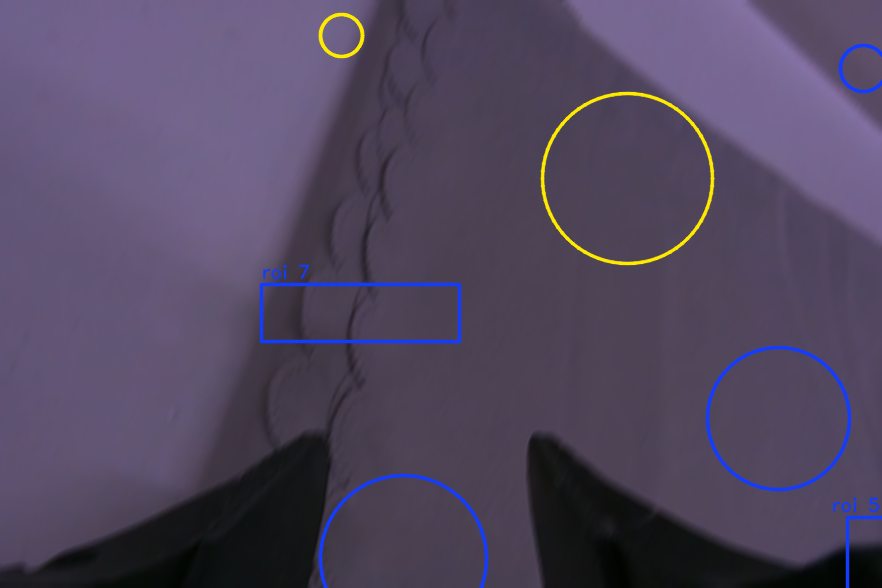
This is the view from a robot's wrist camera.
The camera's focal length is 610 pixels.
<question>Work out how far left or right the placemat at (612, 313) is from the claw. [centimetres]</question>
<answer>right by 8</answer>
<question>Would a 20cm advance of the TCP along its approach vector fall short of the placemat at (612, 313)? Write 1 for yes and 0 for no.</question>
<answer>0</answer>
